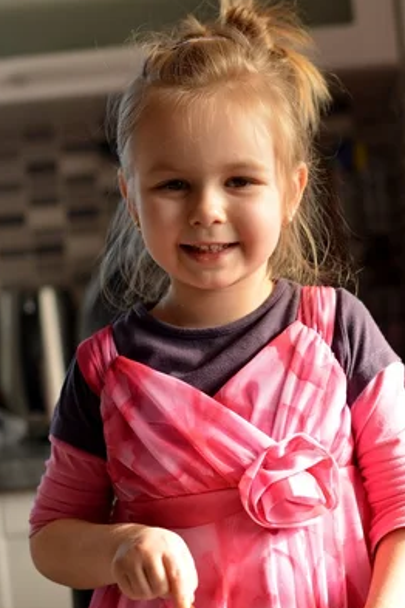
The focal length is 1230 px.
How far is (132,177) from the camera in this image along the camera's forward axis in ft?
3.23

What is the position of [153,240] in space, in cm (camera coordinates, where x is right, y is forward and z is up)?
(-4, 94, 5)

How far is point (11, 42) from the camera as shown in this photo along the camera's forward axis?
255cm

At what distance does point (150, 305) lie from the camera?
107cm

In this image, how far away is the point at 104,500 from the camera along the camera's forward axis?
3.28ft

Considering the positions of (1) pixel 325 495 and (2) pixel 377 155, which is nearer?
(1) pixel 325 495

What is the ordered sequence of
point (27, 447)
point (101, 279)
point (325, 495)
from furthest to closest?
point (27, 447), point (101, 279), point (325, 495)

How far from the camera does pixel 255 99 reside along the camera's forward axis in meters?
0.96

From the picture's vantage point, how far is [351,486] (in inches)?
37.6

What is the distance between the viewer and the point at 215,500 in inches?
36.1

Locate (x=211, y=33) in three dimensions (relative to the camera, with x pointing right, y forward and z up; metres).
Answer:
(0.01, 1.03, 0.23)

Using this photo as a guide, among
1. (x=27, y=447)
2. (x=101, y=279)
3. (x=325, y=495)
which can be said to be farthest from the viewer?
(x=27, y=447)

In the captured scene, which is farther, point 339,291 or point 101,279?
point 101,279

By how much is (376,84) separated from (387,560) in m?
1.83

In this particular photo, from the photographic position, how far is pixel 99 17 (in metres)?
2.54

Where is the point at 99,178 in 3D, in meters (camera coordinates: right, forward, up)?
(-0.24, 2.88, 0.29)

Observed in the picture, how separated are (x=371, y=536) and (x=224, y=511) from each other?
0.38ft

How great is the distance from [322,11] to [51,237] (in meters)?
0.85

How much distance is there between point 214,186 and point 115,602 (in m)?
0.34

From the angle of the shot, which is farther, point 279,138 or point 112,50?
point 112,50

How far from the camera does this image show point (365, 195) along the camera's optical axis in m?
2.75

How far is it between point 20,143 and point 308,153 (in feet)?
6.23

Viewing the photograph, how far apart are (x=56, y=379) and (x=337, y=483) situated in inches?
66.4
